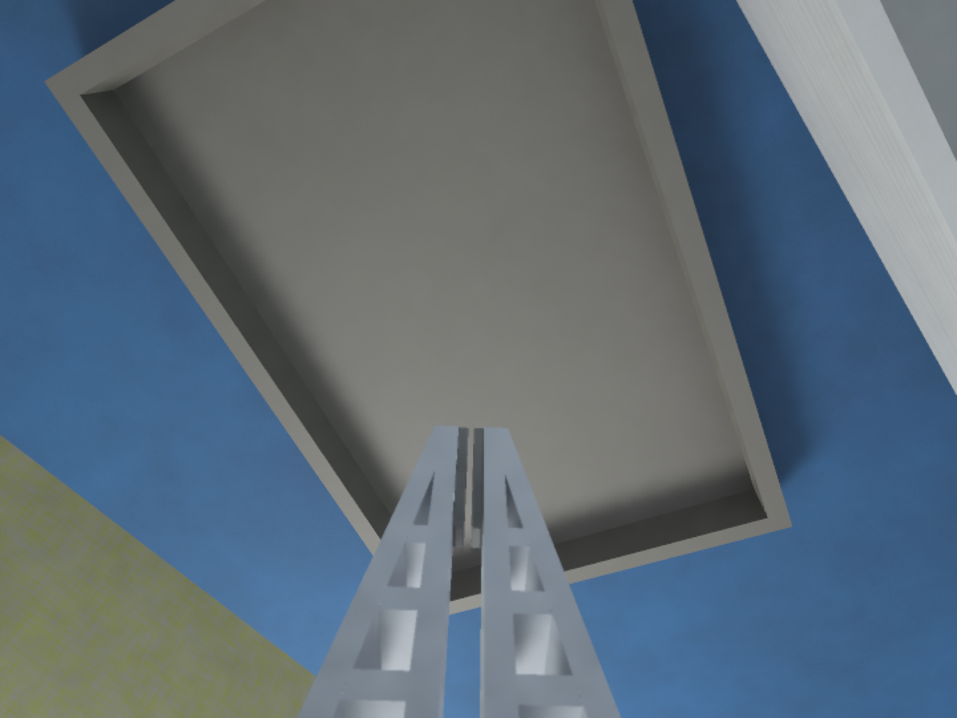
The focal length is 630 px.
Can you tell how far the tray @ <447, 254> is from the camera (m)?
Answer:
0.220 metres
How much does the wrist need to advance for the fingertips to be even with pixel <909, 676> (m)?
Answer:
0.102 metres
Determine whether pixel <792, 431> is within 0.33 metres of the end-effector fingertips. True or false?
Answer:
true
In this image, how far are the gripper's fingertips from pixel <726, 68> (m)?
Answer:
0.148 metres
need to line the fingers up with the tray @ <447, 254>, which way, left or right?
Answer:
left
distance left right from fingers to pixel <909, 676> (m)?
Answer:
0.210 metres to the right
